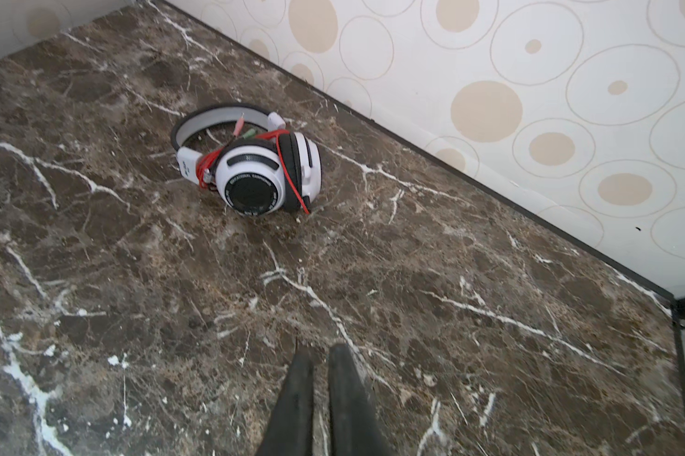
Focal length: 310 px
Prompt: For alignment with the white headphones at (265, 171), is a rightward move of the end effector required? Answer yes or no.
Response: No

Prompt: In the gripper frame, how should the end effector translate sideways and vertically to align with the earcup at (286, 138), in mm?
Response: 40mm left and 44mm down

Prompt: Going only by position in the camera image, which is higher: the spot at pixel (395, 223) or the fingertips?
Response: The spot at pixel (395, 223)

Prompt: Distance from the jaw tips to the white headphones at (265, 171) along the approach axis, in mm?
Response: 282mm

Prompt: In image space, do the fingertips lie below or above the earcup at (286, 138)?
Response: Below

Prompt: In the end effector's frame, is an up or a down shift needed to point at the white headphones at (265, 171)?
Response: Down

